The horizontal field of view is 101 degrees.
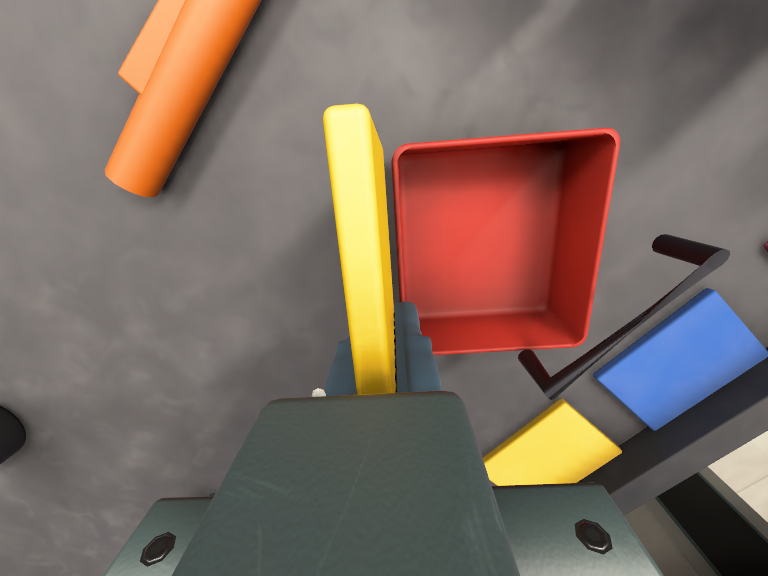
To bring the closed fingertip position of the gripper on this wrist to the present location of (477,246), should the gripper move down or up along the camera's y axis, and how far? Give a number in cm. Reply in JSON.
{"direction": "up", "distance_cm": 4.4}

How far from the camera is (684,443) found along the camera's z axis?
24.8 cm

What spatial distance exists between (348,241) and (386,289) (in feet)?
0.076

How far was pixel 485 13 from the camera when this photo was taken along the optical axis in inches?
6.94

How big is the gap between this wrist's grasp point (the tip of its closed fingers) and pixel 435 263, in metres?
0.074

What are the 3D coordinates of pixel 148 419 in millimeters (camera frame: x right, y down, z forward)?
(-206, 115, 280)

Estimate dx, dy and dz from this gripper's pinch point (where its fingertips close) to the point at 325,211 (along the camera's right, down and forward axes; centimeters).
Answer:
(-4.1, -6.7, 4.7)

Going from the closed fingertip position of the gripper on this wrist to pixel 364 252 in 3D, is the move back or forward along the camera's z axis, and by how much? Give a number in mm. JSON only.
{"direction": "back", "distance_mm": 108}

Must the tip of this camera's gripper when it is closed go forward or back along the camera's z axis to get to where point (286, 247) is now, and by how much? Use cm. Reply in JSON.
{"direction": "forward", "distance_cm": 5.6}

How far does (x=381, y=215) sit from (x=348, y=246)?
20 millimetres

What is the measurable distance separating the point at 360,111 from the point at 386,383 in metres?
0.053

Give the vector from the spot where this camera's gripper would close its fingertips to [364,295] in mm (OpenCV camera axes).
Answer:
(-5, -14, -105)

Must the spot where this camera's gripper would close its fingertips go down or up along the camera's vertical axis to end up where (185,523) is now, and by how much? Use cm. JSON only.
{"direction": "down", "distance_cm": 2.4}

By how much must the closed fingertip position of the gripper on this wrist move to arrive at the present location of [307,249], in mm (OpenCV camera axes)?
(-55, -42, 57)

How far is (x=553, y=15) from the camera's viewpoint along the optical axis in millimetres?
176

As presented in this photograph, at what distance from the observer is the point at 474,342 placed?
0.661ft

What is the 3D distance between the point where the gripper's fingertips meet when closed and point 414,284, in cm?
6.7

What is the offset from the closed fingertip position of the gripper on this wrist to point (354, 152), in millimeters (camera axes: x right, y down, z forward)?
(-6, -38, -114)

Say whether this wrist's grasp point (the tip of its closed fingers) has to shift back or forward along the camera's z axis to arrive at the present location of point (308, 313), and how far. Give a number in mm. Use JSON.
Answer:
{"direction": "forward", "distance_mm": 74}

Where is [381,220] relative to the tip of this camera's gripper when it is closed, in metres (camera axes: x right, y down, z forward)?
(-0.002, -0.031, -0.094)
